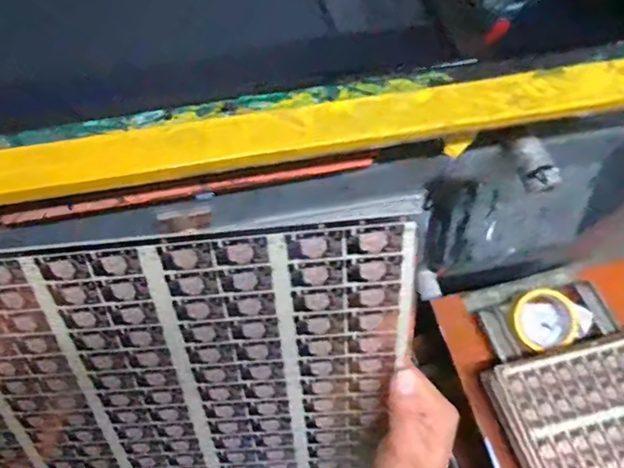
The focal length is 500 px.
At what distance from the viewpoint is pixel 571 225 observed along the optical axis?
2.575 ft

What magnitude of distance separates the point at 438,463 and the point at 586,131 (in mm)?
452

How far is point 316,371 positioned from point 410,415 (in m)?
0.073

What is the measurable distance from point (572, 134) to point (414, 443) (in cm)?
44.8

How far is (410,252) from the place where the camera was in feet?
1.087

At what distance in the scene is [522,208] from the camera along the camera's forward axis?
2.405 ft

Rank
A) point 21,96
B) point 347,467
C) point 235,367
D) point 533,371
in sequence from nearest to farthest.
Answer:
point 235,367, point 347,467, point 533,371, point 21,96

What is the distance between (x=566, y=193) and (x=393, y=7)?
1.137 ft

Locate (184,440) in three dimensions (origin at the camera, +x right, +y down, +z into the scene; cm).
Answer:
(-11.7, 18.9, 44.0)

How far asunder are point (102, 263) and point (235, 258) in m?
0.090

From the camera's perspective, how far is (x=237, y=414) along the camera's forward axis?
42.2 centimetres

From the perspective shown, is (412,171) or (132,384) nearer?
(132,384)

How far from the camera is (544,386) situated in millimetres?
759

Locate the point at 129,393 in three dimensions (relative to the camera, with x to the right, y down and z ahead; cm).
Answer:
(-15.4, 13.5, 39.7)

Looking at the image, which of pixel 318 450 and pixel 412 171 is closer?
pixel 318 450

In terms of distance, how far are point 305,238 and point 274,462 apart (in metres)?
0.266

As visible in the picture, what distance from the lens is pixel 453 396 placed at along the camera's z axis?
92.5 centimetres

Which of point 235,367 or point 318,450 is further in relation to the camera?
point 318,450

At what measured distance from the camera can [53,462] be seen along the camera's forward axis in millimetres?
444

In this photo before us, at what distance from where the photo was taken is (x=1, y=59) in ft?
2.694

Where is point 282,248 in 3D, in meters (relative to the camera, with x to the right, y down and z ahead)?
(-0.021, 0.010, 0.322)

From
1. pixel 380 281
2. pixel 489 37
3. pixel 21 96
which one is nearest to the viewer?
pixel 380 281

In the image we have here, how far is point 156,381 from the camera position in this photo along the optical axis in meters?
0.389
